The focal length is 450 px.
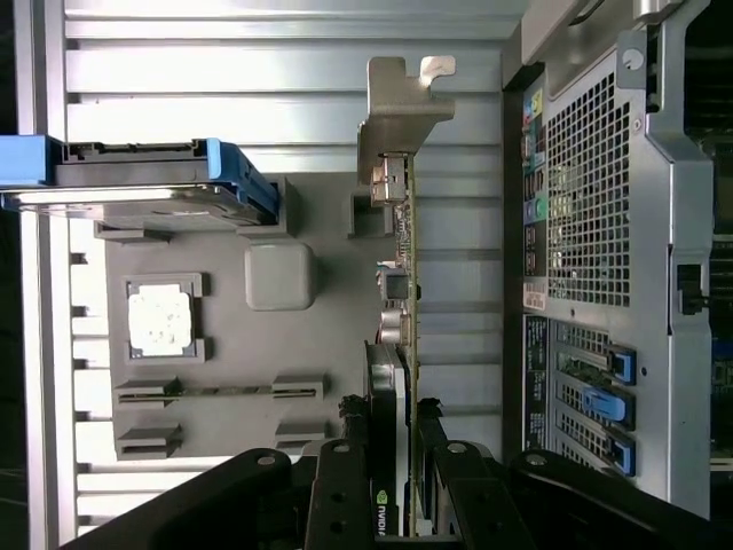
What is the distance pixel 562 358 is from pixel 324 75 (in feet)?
0.875

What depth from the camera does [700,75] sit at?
31.9cm

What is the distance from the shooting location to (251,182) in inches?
8.78

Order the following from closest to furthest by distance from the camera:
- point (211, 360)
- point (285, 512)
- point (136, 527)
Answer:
point (136, 527) → point (285, 512) → point (211, 360)

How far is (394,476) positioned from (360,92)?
0.282 m

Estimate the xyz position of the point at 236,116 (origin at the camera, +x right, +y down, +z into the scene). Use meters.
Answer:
(-0.096, -0.123, 0.336)

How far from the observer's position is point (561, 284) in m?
0.266

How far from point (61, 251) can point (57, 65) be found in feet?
0.456

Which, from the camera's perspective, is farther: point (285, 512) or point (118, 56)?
point (118, 56)

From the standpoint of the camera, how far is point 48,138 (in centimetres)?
17.9

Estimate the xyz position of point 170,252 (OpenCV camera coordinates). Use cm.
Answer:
(-14.3, -2.1, 33.0)

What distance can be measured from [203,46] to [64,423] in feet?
0.996

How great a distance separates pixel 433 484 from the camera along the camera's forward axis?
10.8 centimetres

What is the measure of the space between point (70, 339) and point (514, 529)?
362 millimetres

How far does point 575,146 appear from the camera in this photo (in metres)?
0.247

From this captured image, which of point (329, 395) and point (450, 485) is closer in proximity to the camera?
point (450, 485)

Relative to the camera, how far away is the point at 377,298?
1.100 ft

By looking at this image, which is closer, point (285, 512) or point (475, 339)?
point (285, 512)

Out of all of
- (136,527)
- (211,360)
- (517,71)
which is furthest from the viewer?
(211,360)

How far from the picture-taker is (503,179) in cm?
32.2

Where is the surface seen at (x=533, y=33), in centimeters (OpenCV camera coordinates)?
(10.1, -14.8, 26.8)

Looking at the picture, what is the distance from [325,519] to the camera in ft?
0.253

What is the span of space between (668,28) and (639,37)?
0.042ft
